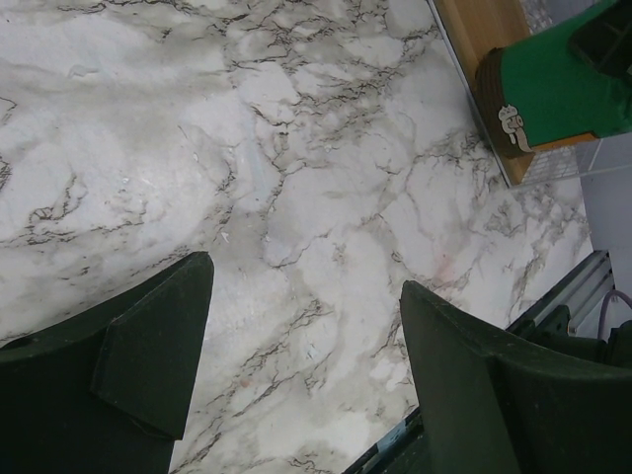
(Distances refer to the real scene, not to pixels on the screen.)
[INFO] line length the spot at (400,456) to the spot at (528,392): 28 cm
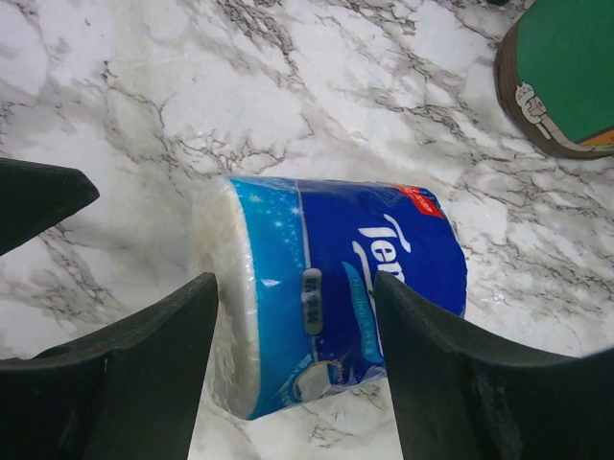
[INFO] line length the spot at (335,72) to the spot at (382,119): 5 cm
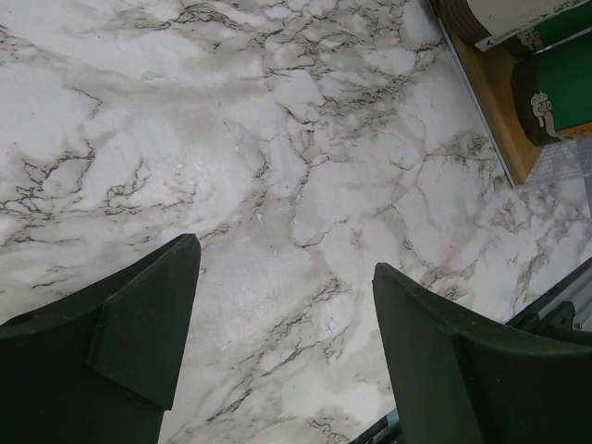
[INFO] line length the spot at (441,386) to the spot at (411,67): 34 cm
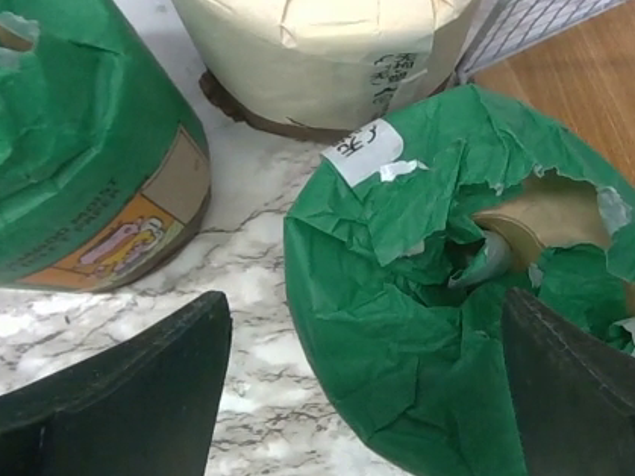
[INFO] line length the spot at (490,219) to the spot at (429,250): 2 cm
